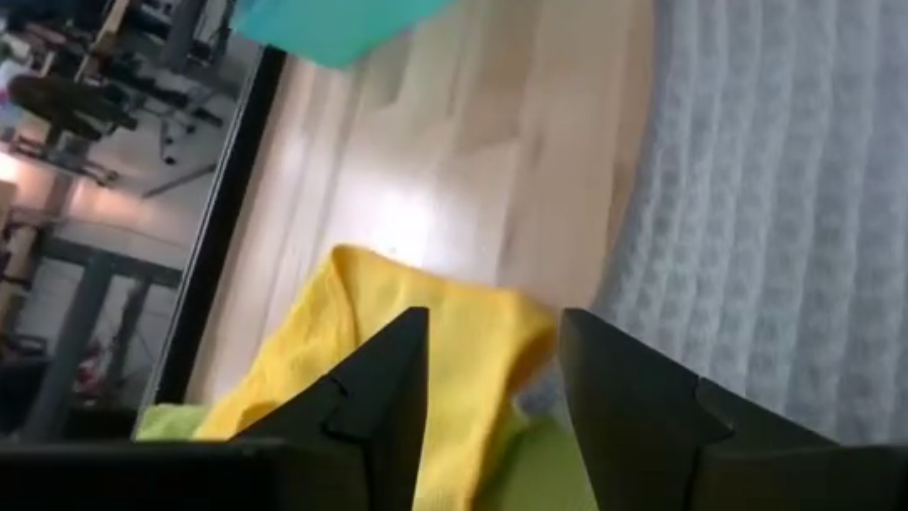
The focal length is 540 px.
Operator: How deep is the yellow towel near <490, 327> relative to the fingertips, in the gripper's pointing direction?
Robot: 6.1cm more.
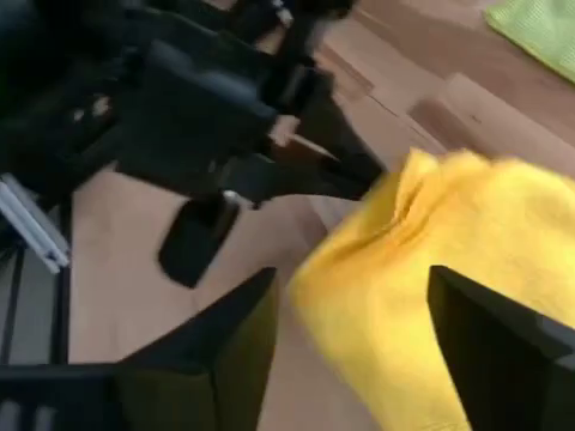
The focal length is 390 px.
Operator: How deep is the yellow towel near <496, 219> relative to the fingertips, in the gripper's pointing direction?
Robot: 8.5cm more.
